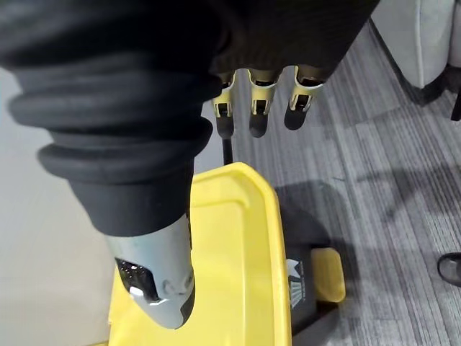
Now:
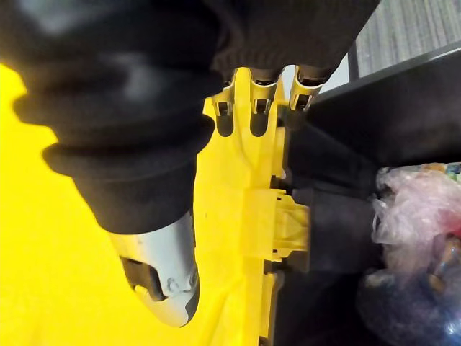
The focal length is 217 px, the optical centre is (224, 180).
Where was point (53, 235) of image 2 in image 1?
out of view
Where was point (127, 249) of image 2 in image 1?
on the gripper
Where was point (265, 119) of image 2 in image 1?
on the gripper
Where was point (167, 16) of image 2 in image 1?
on the gripper
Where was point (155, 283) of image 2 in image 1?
on the gripper
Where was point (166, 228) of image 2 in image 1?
on the gripper
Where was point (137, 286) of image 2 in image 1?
on the gripper
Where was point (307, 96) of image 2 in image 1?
on the gripper
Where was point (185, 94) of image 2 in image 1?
on the gripper
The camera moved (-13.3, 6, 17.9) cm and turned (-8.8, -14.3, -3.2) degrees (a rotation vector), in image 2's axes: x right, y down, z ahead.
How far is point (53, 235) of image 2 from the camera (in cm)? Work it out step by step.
Same point in image 1: out of view, so can't triangulate
Depth ≈ 18.7 cm
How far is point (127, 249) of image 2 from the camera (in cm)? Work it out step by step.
Same point in image 1: it moves with the camera, so can't triangulate
Depth ≈ 6.5 cm
